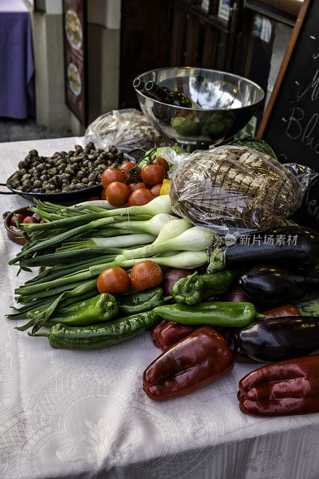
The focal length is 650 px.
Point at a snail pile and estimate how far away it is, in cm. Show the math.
Pixel: (64, 170)
Edges: (8, 181), (122, 158)
Size in pixels = √((122 - 8)² + (181 - 158)²) = 116 px
Actual size ≈ 26.2 cm
Depth = focal length × actual size / size in pixels = 650 × 26.2 / 116 = 146.8 cm
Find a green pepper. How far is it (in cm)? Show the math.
Pixel: (100, 332)
Edges: (29, 335), (160, 319)
Size in pixels = √((160 - 29)² + (335 - 319)²) = 132 px
Actual size ≈ 21.6 cm
Depth = focal length × actual size / size in pixels = 650 × 21.6 / 132 = 106.4 cm
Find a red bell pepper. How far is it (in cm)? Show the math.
Pixel: (188, 364)
Edges: (144, 390), (227, 343)
Size in pixels = √((227 - 144)² + (390 - 343)²) = 95 px
Actual size ≈ 14.7 cm
Depth = focal length × actual size / size in pixels = 650 × 14.7 / 95 = 100.6 cm
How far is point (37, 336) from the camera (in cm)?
110.7
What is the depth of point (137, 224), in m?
1.233
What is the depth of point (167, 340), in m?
1.063
